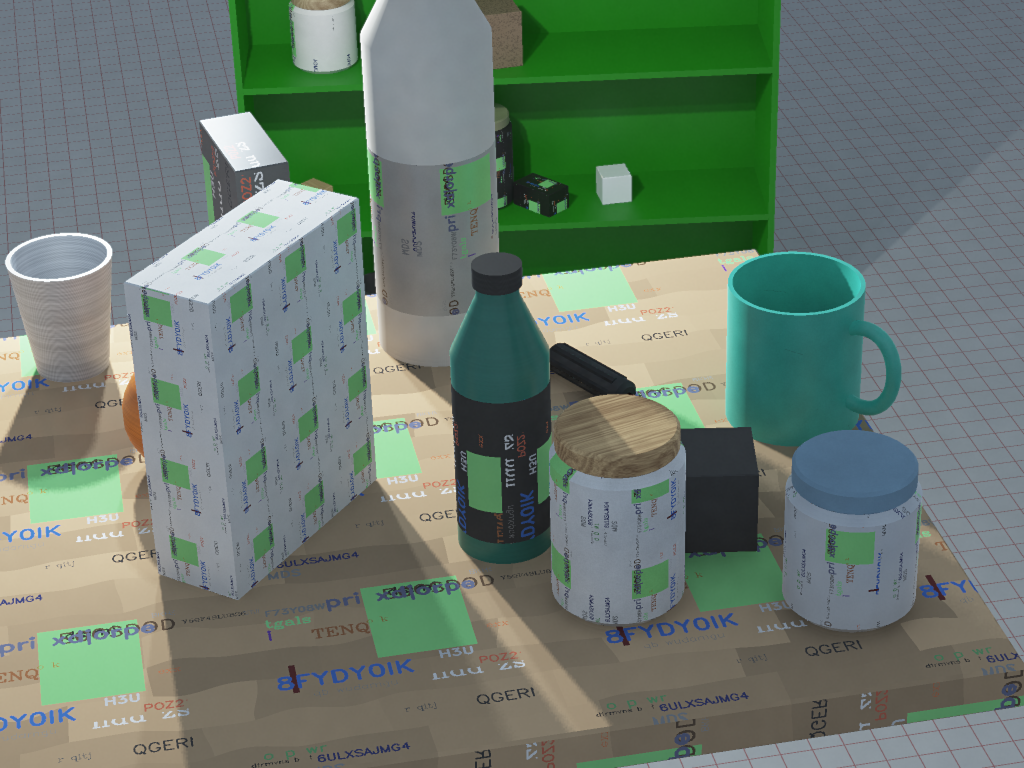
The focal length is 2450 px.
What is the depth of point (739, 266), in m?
1.62
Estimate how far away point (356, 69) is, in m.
3.33
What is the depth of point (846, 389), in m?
1.60
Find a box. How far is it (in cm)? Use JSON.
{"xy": [253, 384], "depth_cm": 143.4}
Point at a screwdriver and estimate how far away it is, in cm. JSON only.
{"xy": [588, 372], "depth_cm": 166.9}
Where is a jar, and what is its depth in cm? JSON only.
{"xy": [852, 531], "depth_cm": 138.9}
